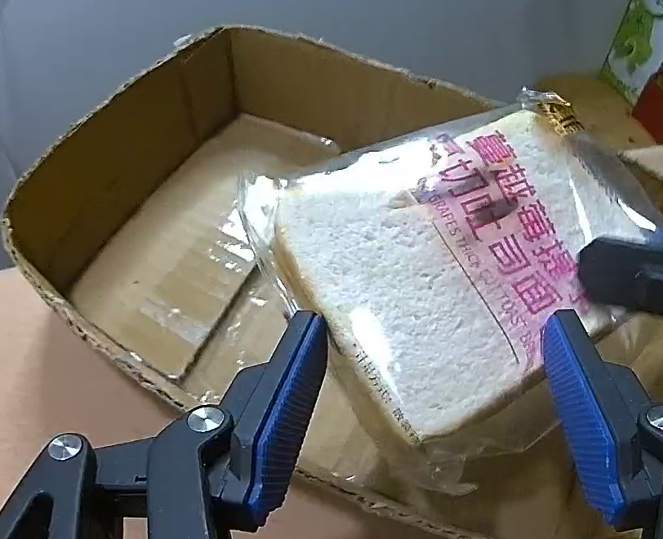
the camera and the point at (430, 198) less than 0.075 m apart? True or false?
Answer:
False.
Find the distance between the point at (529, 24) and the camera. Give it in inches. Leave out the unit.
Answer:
24.8
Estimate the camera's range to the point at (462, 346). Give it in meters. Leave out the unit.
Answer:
0.114
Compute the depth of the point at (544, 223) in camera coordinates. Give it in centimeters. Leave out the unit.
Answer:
13.3
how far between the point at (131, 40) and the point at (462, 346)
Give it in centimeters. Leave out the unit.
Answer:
56.9
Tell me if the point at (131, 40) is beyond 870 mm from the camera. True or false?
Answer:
False.
